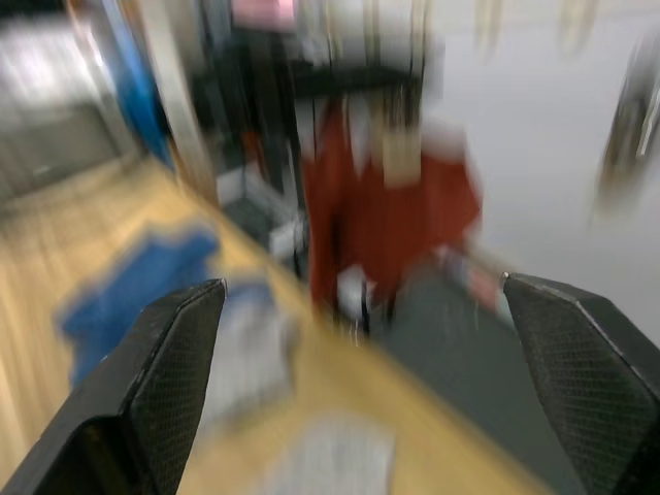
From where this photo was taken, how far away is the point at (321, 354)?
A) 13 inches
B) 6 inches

A)

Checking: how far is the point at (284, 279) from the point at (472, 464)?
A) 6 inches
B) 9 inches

B)

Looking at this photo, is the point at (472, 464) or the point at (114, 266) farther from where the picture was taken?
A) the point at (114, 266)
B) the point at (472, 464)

A)

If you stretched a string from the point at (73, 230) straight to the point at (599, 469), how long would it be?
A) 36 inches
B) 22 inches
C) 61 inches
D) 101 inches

B)

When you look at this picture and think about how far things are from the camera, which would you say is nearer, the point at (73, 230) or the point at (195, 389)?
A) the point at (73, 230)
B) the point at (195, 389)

B)

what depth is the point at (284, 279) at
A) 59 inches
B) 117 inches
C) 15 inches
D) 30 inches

C)

